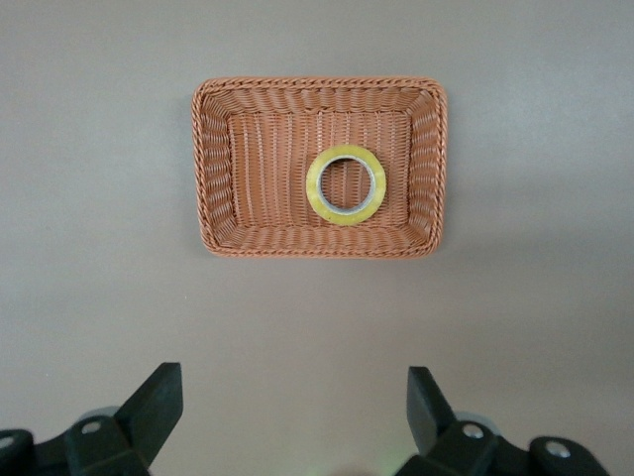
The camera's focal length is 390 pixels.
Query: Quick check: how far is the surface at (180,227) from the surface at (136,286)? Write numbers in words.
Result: thirteen centimetres
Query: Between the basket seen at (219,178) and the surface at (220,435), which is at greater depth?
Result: the surface at (220,435)
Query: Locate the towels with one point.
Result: not in view
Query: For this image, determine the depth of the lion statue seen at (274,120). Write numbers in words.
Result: lion statue not visible
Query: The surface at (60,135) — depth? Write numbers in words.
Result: sixty centimetres
